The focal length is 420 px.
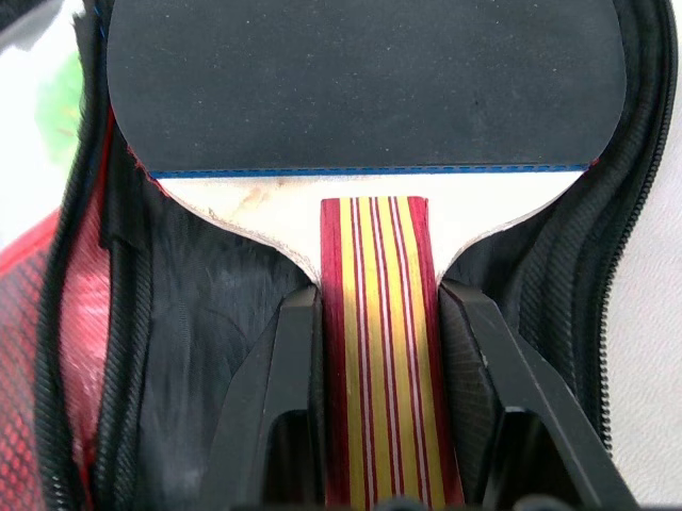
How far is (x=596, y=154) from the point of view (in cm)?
10.3

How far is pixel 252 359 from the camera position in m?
0.067

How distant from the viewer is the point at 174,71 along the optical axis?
108 millimetres

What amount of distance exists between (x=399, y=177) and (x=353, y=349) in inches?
1.68

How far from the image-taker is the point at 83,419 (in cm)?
10.2

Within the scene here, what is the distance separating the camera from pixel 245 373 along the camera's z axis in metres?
0.065

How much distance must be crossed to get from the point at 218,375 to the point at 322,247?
0.153ft

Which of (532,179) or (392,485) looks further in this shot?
(532,179)

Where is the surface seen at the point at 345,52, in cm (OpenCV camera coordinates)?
(0.3, -5.2, 10.9)

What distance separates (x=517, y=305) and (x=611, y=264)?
0.090 feet

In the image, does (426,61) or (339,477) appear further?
(426,61)

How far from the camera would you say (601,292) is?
9.9cm

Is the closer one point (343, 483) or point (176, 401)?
point (343, 483)

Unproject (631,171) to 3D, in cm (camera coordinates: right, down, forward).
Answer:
(8.0, -2.2, 11.2)

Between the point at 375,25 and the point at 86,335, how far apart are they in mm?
114

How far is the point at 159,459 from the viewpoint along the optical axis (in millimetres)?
108

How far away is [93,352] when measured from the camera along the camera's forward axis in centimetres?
11.0
